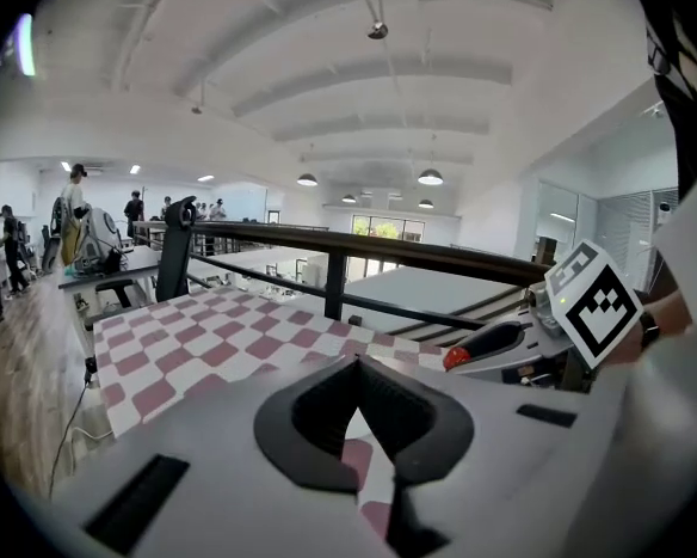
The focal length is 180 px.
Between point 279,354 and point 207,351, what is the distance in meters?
0.182

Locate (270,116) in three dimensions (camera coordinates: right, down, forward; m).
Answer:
(-1.951, -3.920, 3.227)

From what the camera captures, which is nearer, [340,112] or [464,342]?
[464,342]

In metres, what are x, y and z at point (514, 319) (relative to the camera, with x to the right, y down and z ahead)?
(0.191, 0.050, 0.160)

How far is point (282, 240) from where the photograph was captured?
0.692 m

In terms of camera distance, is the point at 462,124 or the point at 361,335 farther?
the point at 462,124

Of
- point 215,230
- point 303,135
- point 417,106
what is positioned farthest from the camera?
point 303,135

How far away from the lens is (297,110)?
3.079 meters

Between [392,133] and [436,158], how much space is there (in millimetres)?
1560

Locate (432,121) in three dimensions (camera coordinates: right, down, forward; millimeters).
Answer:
(1834, -3459, 2894)

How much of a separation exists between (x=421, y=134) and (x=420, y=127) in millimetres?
234

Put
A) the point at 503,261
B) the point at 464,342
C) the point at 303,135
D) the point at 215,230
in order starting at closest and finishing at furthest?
the point at 464,342, the point at 503,261, the point at 215,230, the point at 303,135

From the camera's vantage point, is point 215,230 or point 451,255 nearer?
point 451,255

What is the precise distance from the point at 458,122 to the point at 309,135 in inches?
144.84

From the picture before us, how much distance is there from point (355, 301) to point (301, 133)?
5.349 metres

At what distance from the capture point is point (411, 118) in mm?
2980

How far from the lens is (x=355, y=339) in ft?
1.626

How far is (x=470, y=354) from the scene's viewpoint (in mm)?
191

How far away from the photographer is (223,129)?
9.866ft

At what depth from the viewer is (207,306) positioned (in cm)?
55.8

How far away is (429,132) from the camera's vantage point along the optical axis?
312.1cm

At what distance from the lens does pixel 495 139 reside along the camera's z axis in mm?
2641

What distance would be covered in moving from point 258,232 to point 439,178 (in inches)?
149.06
